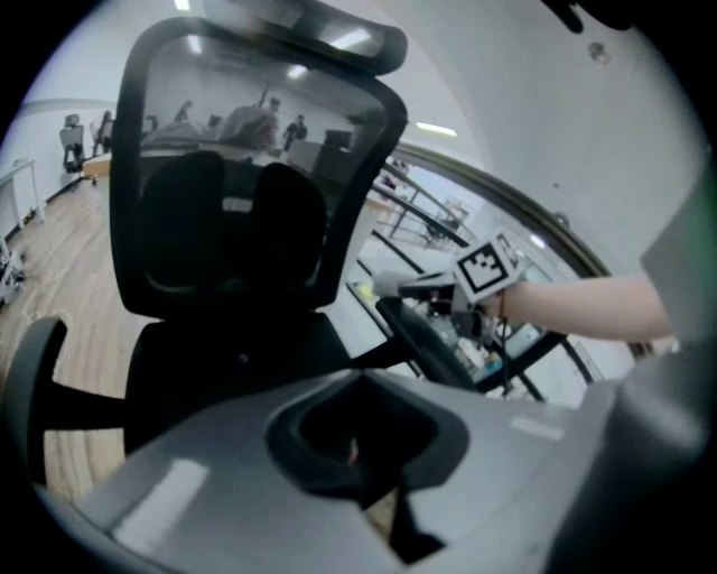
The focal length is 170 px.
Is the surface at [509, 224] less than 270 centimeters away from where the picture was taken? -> no
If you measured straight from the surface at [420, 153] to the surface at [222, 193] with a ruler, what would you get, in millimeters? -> Roughly 665 millimeters.
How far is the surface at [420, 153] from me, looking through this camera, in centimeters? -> Somewhere near 52.2 centimeters.
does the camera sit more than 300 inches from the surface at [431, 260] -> no
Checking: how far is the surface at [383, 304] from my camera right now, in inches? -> Roughly 12.2 inches from the viewpoint.
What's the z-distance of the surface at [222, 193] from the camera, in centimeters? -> Depth: 18.9 centimeters.
